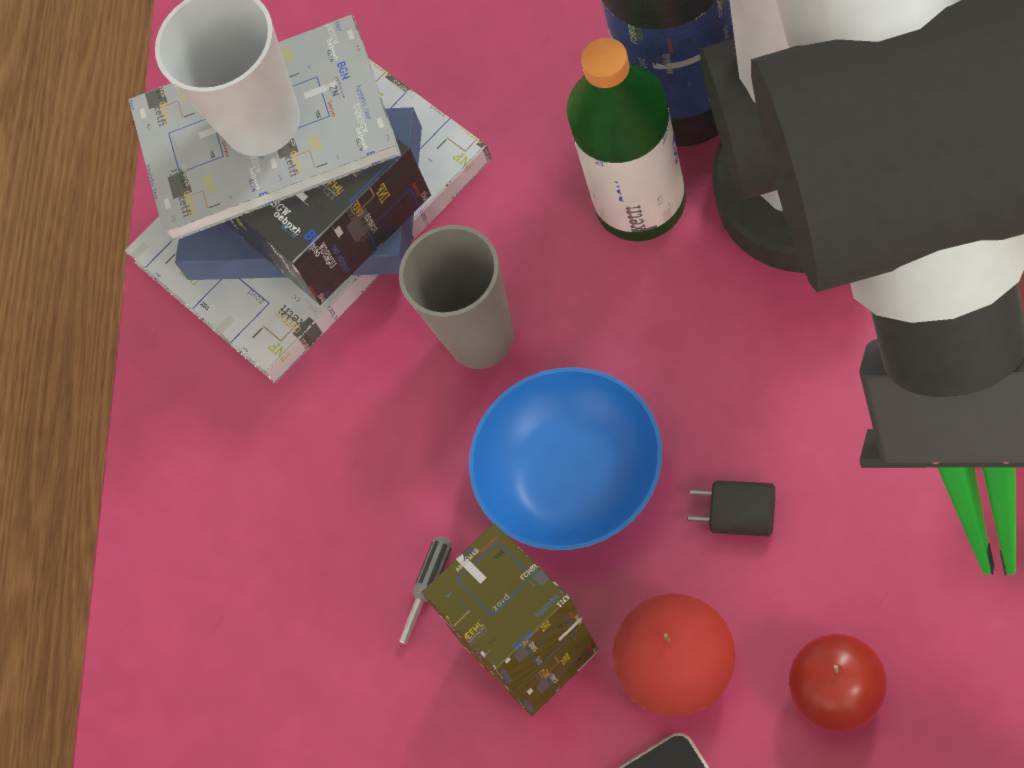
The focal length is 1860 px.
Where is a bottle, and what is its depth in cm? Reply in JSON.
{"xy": [626, 144], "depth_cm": 124.7}
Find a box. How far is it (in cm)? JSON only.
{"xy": [512, 619], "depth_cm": 114.1}
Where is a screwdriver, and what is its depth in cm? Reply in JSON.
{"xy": [424, 577], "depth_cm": 128.2}
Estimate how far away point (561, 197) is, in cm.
139.7
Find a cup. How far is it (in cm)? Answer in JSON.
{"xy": [220, 57], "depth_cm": 128.2}
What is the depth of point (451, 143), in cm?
140.9
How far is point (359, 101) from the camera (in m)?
1.302
